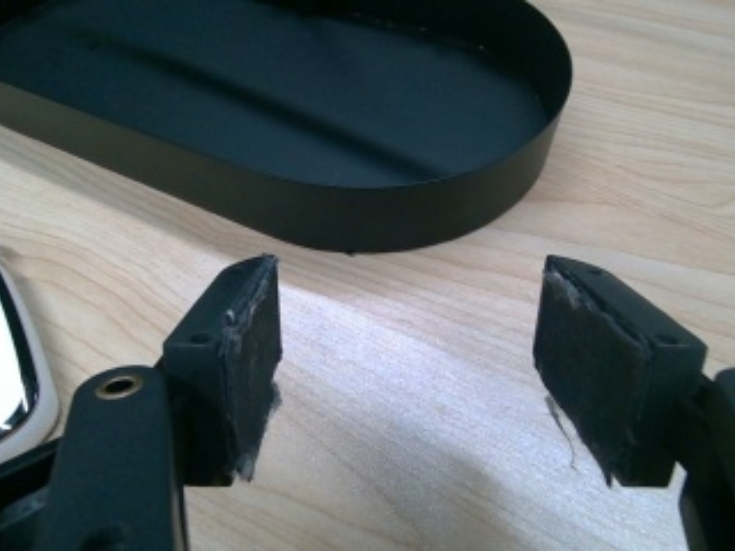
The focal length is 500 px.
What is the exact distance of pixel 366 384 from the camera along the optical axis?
0.460ft

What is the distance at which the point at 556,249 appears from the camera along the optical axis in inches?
6.65

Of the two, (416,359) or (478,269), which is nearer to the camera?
(416,359)

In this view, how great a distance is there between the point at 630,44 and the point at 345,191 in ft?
0.644

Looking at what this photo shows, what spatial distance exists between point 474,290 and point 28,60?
24.8 cm

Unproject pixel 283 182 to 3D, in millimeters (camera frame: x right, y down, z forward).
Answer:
(-25, -28, 151)

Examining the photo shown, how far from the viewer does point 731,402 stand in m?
0.061

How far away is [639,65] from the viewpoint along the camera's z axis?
0.781ft

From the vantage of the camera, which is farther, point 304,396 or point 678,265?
point 678,265

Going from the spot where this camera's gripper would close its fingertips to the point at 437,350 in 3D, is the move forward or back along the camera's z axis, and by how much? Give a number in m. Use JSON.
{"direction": "forward", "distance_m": 0.034}

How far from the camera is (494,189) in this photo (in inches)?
6.38

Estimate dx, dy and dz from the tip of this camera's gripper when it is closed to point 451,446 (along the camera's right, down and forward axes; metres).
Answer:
(0.012, 0.038, 0.016)

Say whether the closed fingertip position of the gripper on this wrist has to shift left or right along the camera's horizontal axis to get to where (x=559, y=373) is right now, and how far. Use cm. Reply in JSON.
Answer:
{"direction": "right", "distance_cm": 2.7}

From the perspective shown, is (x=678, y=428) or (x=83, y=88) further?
(x=83, y=88)

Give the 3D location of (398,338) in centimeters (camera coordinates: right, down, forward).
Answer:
(0.9, 1.9, 14.9)

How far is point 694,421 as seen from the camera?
0.219ft

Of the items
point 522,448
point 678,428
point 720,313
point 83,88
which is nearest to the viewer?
point 678,428

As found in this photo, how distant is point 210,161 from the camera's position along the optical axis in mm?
159

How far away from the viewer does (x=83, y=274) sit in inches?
6.57

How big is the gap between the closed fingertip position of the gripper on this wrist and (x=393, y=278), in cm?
5.1

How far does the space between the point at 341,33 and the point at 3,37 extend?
179mm

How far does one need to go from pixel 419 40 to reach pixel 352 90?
0.054 m

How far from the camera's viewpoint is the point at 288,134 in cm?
20.6

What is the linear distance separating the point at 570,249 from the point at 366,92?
11.4 cm

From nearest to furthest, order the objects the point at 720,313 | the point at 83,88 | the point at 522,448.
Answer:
1. the point at 522,448
2. the point at 720,313
3. the point at 83,88

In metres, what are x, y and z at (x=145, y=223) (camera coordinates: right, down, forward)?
(-0.080, -0.019, 0.181)

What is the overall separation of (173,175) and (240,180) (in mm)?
33
